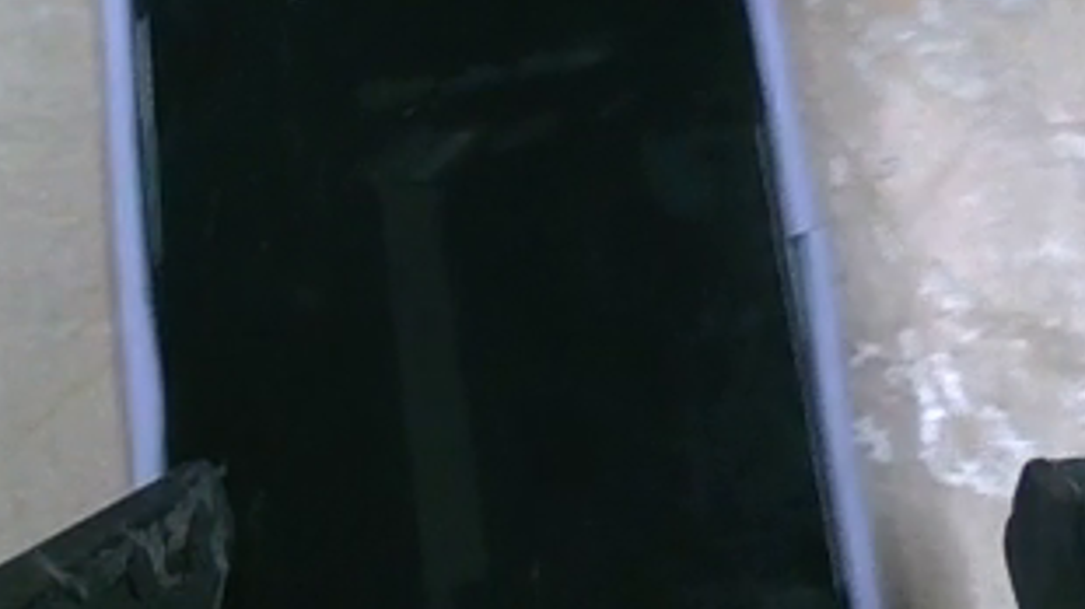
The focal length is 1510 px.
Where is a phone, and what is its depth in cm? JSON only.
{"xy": [484, 334], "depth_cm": 16.7}
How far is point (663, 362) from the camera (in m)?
0.17
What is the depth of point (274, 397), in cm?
16.3
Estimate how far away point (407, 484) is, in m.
0.16
